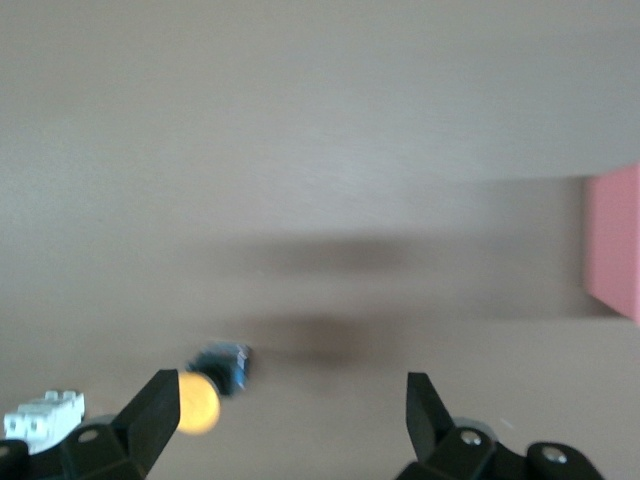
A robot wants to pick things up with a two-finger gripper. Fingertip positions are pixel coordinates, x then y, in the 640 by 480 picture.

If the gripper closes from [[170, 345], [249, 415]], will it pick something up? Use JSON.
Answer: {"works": true}

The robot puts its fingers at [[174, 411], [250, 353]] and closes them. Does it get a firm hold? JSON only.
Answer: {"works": true}

